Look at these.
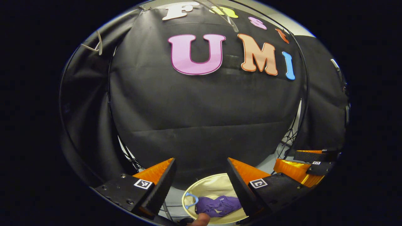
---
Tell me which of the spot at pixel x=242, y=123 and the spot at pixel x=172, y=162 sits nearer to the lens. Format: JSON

{"answer": "spot at pixel x=172, y=162"}

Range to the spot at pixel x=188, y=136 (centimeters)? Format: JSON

{"answer_cm": 51.0}

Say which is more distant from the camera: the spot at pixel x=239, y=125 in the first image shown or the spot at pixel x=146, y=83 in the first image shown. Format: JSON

{"answer": "spot at pixel x=239, y=125 in the first image shown"}

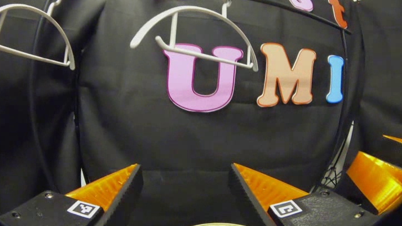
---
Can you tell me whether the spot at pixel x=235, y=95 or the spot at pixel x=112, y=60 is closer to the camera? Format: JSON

{"answer": "spot at pixel x=112, y=60"}

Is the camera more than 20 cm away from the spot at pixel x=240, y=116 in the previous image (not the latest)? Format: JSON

{"answer": true}

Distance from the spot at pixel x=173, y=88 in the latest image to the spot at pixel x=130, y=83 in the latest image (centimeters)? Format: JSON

{"answer_cm": 15.6}

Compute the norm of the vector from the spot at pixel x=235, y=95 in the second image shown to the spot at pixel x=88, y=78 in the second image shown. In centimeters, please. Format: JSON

{"answer_cm": 54.6}

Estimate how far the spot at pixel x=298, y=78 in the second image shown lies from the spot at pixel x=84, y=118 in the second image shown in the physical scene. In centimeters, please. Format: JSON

{"answer_cm": 86.9}

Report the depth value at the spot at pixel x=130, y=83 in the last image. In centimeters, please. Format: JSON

{"answer_cm": 58.1}

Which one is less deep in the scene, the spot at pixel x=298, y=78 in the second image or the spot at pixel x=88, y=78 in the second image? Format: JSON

{"answer": "spot at pixel x=88, y=78 in the second image"}

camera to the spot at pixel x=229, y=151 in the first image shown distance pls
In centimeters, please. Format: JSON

{"answer_cm": 59.4}

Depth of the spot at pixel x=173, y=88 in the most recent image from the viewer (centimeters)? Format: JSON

{"answer_cm": 62.4}

